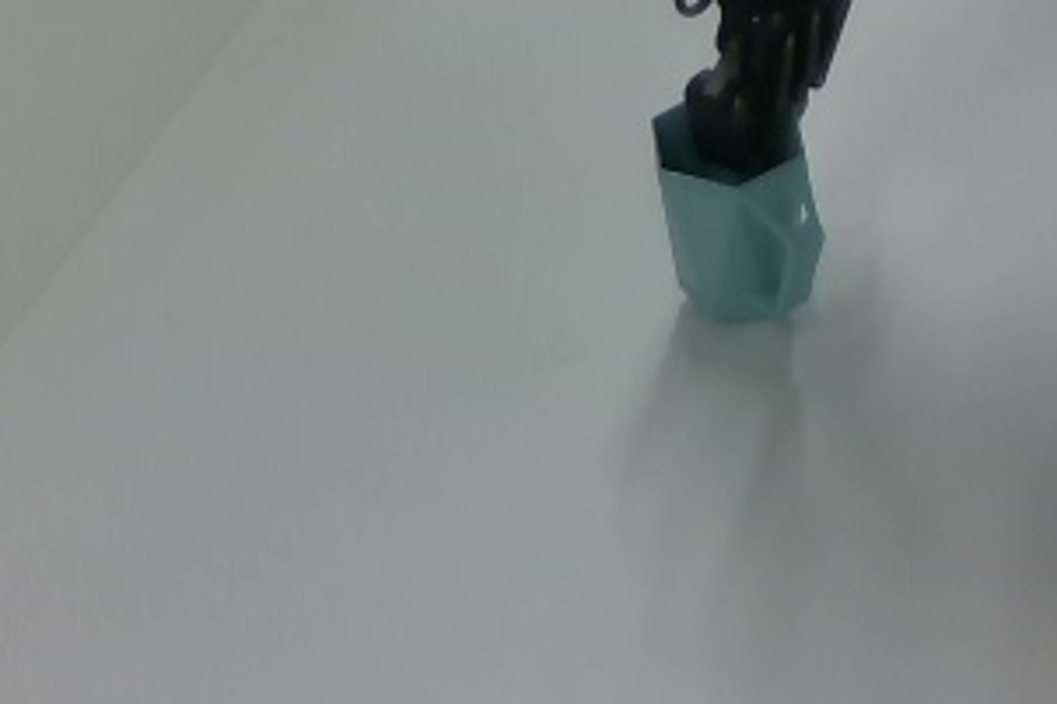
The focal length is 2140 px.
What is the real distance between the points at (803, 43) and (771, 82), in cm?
2.6
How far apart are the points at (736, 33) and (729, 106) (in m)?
0.037
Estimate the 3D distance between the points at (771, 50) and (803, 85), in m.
0.052
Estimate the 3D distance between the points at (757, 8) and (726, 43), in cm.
2.6
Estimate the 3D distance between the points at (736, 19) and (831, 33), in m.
0.093
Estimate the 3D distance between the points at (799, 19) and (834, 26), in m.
0.044
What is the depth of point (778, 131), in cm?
112.1
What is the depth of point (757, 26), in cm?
105.7
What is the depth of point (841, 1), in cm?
112.2
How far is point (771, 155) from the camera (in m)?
1.132
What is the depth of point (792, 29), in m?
1.070
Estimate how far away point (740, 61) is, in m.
1.083
